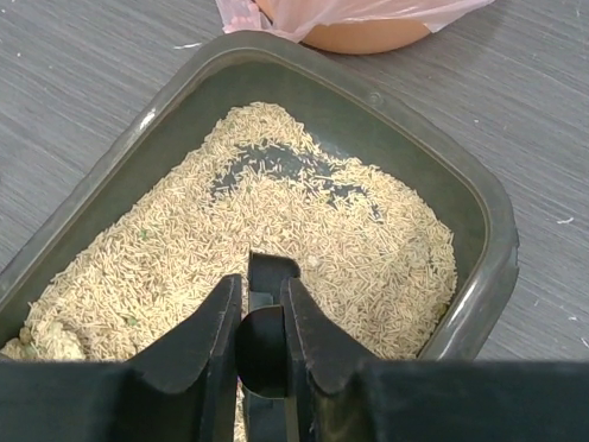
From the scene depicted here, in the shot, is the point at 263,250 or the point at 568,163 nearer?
the point at 263,250

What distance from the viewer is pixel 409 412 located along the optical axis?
3.5 centimetres

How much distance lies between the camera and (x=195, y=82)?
0.945 feet

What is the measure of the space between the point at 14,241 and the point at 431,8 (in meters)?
0.350

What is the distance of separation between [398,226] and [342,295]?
0.068 m

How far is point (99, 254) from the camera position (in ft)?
1.096

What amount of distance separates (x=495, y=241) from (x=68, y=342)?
0.273 metres

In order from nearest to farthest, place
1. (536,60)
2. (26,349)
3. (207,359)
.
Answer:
(207,359), (26,349), (536,60)

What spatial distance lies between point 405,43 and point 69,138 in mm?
293

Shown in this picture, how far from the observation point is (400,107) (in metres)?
0.263

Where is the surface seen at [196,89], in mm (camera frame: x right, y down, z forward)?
(-65, -87, 307)

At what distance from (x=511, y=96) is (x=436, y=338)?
0.244 meters

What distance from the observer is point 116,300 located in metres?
0.332

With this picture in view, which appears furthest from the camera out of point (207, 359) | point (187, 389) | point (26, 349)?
point (26, 349)

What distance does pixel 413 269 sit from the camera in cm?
34.4

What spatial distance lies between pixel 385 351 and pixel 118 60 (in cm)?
33.3

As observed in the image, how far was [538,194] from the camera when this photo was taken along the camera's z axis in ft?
1.199

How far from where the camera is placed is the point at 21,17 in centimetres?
42.9

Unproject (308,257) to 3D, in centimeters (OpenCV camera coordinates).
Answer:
(1.0, 2.6, 33.8)

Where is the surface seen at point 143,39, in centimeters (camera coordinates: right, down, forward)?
(-13.7, -16.4, 41.7)

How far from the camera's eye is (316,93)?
0.973 feet

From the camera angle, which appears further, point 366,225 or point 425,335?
point 366,225
